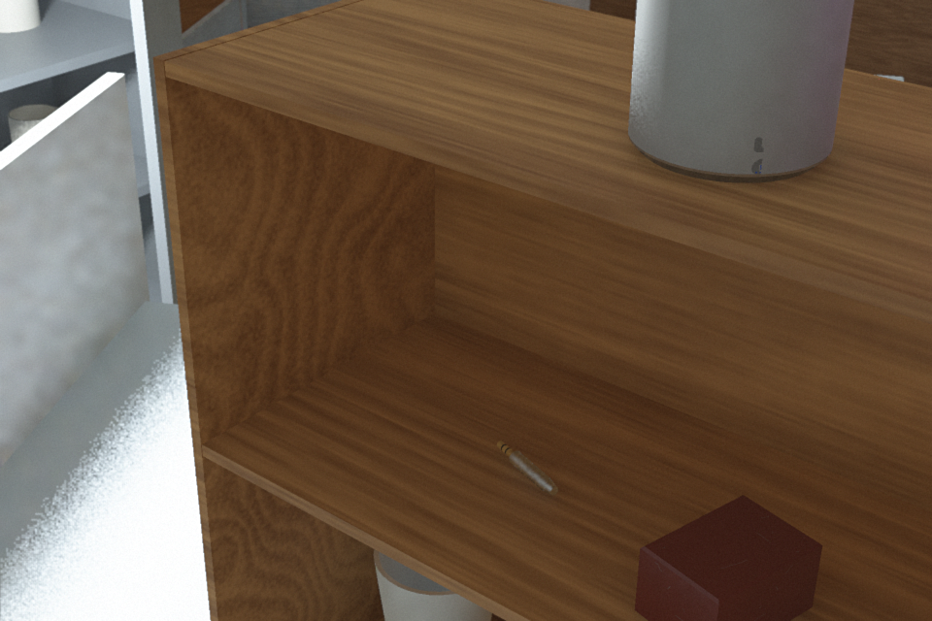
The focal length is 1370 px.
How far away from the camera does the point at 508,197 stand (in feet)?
2.41

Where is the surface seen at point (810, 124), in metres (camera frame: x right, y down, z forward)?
(0.118, -0.064, 0.470)

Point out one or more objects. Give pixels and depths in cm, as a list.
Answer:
- plug [529,470]: 65.5 cm

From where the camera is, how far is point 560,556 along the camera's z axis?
1.995 feet

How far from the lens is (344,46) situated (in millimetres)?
610

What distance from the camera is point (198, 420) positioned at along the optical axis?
2.215 feet

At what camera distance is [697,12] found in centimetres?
45.2

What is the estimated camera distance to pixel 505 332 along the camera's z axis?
77.4 centimetres

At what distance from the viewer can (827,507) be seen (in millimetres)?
641

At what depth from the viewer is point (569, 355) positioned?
0.75 meters

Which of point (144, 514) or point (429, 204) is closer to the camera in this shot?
point (429, 204)

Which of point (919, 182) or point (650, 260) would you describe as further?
point (650, 260)

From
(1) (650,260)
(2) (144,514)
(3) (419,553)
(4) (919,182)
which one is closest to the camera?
(4) (919,182)

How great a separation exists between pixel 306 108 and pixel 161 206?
1283mm

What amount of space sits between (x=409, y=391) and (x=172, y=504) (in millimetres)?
644

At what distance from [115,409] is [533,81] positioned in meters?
0.99

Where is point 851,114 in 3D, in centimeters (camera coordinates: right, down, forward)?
(15.1, -7.7, 53.9)

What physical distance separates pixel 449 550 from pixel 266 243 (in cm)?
17.8
